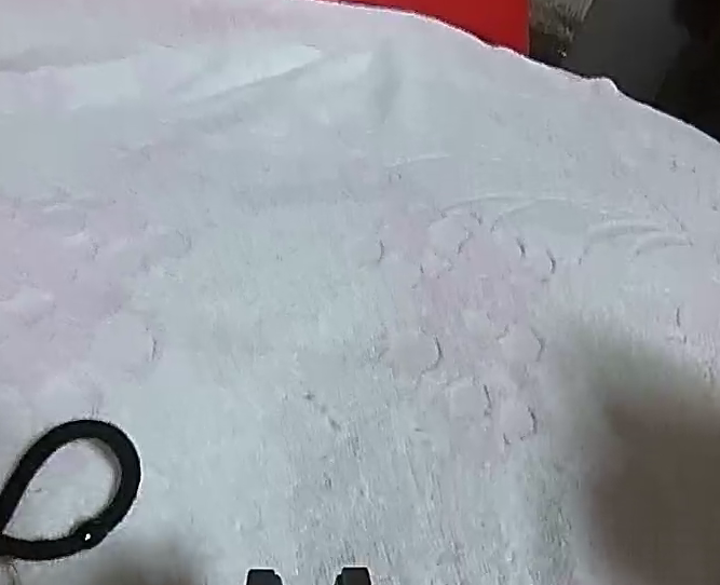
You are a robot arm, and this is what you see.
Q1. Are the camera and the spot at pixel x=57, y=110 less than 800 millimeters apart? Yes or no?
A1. Yes.

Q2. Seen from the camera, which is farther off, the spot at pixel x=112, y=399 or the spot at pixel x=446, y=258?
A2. spot at pixel x=446, y=258

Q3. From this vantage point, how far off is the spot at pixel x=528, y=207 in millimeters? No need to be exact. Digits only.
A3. 351

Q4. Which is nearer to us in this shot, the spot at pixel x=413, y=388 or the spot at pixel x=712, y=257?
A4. spot at pixel x=413, y=388

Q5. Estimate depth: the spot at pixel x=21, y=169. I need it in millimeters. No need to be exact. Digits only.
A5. 269

